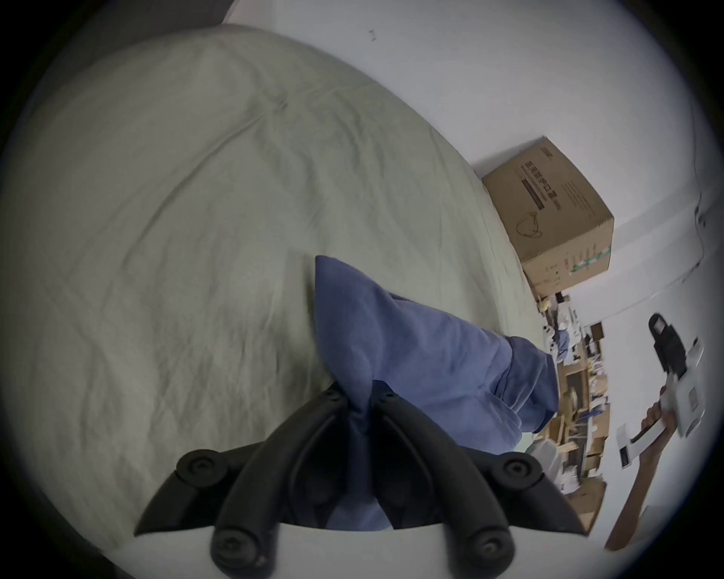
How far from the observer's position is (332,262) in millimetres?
123

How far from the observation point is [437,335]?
144 mm

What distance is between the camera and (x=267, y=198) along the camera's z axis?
0.130 meters

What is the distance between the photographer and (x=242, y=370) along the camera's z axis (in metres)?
0.089

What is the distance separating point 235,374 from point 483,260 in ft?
1.364

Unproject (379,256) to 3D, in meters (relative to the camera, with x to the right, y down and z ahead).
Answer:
(0.015, -0.028, 0.179)

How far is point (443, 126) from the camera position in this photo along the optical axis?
0.777 m

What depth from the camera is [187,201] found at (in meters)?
0.093

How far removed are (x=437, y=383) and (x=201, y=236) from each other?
181mm

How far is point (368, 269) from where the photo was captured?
0.543 ft

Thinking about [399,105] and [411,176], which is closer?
[411,176]

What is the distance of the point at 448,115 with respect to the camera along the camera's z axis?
720 millimetres

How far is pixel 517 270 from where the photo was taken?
59.6 centimetres

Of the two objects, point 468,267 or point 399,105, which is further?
point 399,105

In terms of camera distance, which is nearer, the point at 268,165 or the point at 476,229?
the point at 268,165

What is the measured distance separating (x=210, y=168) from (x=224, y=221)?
0.158 ft

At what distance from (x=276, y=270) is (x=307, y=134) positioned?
165 mm

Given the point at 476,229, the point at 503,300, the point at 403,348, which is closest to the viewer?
the point at 403,348

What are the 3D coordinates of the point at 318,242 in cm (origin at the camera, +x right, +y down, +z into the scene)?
(-3.1, -3.4, 14.4)

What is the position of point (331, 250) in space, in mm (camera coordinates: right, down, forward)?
(-22, -28, 149)

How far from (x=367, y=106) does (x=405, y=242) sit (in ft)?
1.172

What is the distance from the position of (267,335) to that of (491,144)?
4.211ft

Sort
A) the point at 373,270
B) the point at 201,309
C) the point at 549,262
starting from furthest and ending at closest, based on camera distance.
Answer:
1. the point at 549,262
2. the point at 373,270
3. the point at 201,309
